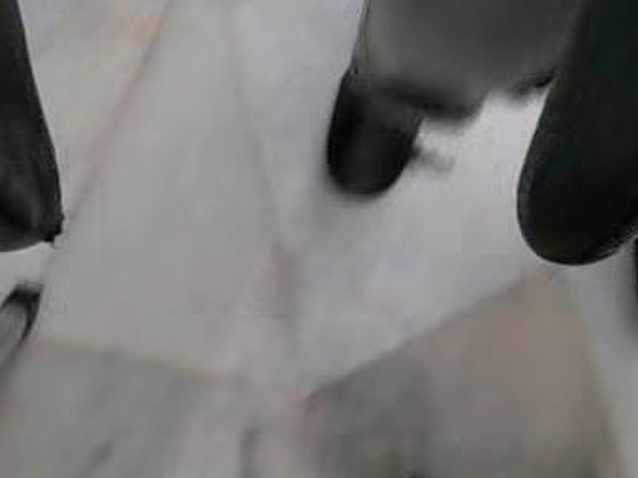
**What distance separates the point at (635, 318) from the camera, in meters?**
Roughly 0.635 m.

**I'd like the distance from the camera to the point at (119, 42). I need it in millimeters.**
I'd estimate 634 mm.

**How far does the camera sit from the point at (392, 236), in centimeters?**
That's 63.1 cm.

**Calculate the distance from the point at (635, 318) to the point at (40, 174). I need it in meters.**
roughly 0.623 m

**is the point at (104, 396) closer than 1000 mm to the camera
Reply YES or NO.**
YES.

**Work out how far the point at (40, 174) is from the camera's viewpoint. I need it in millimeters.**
94 mm.

